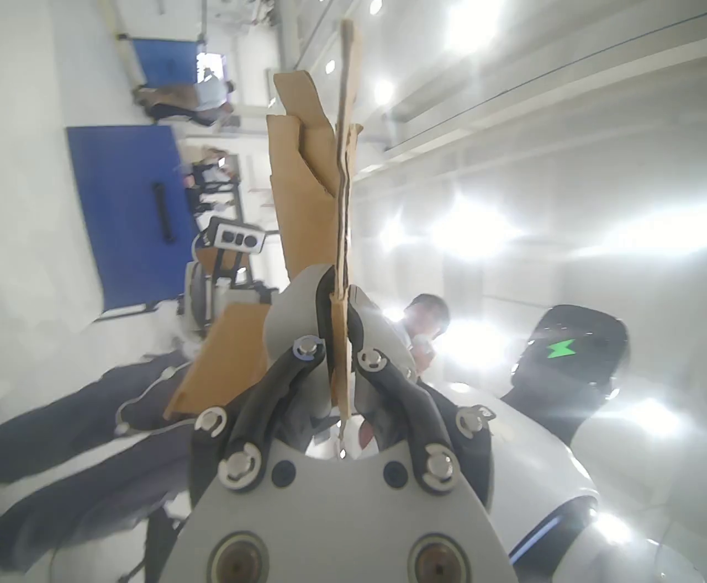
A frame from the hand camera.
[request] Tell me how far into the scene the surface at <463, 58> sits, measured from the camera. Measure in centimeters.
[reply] 370.7 cm
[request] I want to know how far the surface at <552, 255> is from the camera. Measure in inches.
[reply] 140.4 in
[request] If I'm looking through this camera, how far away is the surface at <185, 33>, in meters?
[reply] 3.078 m
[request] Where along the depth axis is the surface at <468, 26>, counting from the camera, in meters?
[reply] 3.301 m
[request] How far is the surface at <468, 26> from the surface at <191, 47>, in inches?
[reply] 147.0 in
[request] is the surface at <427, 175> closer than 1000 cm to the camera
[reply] yes
